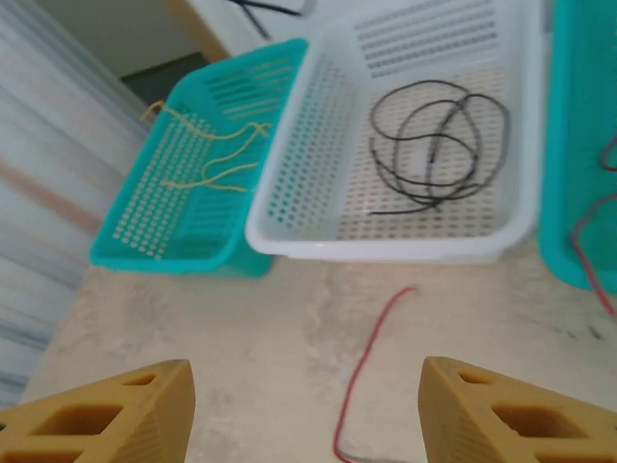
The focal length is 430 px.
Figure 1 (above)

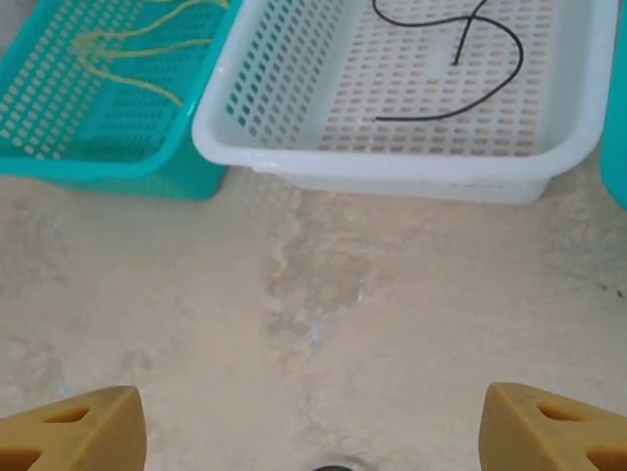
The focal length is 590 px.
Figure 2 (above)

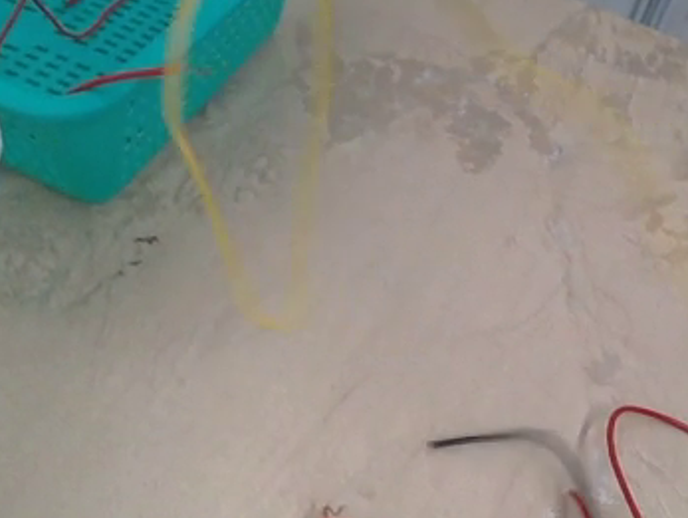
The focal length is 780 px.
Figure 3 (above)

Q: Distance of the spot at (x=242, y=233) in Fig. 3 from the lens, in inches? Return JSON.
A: {"answer_in": 17.3}
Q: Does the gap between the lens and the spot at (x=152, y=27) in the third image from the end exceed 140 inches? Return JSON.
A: {"answer": false}
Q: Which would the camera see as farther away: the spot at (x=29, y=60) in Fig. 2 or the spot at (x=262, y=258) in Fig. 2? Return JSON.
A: {"answer": "spot at (x=29, y=60) in Fig. 2"}
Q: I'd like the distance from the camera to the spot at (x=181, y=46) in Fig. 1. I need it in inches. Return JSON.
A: {"answer_in": 112.3}
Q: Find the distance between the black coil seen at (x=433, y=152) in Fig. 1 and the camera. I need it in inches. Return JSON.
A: {"answer_in": 18.9}
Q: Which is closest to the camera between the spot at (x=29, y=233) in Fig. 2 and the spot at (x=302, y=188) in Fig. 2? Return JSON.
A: {"answer": "spot at (x=302, y=188) in Fig. 2"}
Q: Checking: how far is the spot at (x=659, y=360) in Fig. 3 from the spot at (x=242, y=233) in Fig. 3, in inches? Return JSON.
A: {"answer_in": 9.5}
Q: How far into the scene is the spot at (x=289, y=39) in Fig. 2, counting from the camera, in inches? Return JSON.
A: {"answer_in": 19.2}
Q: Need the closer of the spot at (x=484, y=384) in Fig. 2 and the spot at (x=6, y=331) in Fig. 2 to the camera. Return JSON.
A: {"answer": "spot at (x=484, y=384) in Fig. 2"}
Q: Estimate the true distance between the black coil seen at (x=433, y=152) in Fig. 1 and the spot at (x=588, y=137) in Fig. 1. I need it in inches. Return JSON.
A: {"answer_in": 6.0}
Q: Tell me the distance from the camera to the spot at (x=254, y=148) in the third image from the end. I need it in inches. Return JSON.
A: {"answer_in": 26.3}
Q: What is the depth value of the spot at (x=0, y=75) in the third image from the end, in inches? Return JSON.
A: {"answer_in": 26.9}
